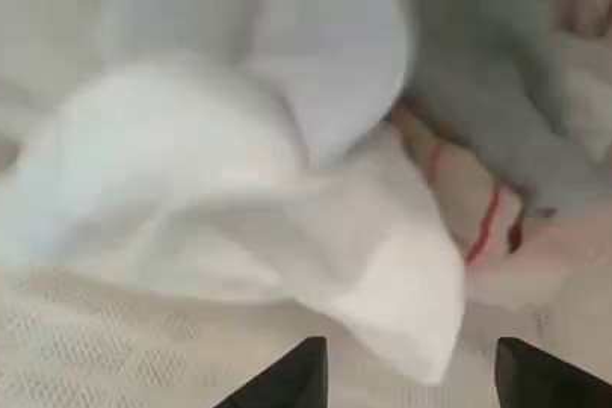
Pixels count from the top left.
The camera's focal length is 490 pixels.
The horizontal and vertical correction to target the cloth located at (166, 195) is 6.1 cm to the left and 3.2 cm up.
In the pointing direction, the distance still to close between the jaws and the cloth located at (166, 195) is 2.1 cm.
